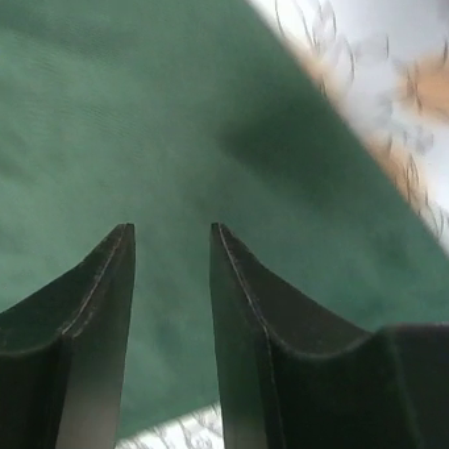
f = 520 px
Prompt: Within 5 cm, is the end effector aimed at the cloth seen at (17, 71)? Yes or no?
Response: no

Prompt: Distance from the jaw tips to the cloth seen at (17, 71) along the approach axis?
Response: 8.9 cm from the fingertips.

